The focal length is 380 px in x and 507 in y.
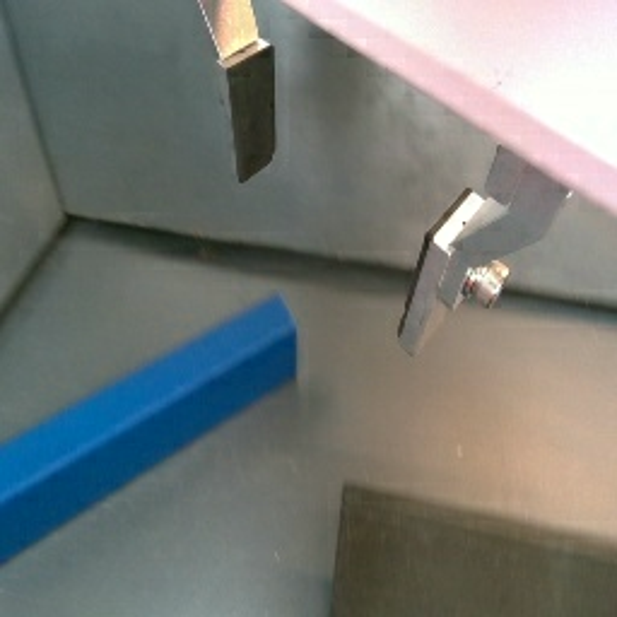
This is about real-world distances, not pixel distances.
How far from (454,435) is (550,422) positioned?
0.05 meters

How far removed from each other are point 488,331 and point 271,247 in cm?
13.7

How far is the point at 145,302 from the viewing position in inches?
9.10

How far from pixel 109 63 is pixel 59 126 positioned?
0.159ft

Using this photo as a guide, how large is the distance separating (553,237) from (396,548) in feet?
0.57

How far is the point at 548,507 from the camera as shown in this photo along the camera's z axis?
17.0cm

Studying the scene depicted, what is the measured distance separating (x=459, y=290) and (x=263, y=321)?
0.10 metres

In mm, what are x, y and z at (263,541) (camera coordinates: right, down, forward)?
(-16, 75, 163)

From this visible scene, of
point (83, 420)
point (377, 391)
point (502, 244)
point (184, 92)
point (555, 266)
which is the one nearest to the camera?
point (502, 244)

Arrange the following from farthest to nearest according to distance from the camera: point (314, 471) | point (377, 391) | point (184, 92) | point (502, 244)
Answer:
point (184, 92), point (377, 391), point (314, 471), point (502, 244)

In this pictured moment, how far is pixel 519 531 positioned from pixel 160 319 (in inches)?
7.62

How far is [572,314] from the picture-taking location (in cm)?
22.8

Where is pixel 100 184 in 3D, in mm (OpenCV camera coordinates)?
(-137, -65, 256)

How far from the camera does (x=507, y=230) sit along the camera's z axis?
0.317ft

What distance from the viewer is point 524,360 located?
0.693 ft

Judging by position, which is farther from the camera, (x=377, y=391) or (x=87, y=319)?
(x=87, y=319)

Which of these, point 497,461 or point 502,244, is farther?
point 497,461

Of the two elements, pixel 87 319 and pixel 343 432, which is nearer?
pixel 343 432

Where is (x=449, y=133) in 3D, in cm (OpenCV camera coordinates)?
(9.0, -8.0, 22.7)

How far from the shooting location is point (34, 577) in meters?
0.15

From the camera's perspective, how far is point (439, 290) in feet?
0.38

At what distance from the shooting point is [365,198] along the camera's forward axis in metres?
0.23

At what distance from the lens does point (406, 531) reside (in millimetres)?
134
